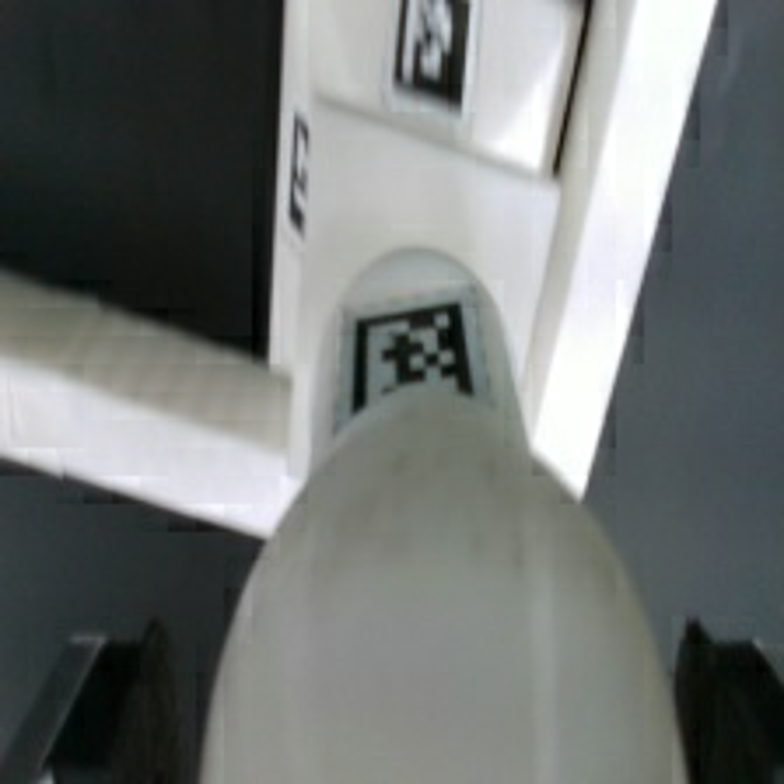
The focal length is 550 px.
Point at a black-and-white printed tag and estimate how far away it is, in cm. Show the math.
Pixel: (435, 36)
Opposite edges: (396, 49), (469, 56)
Size in pixels = √((469 - 396)² + (56 - 49)²) = 73 px
True size ≈ 2.2 cm
Depth = focal length × true size / size in pixels = 550 × 2.2 / 73 = 16.6 cm
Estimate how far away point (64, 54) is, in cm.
17.9
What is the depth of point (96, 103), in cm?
18.3
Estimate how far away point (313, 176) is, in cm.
12.6
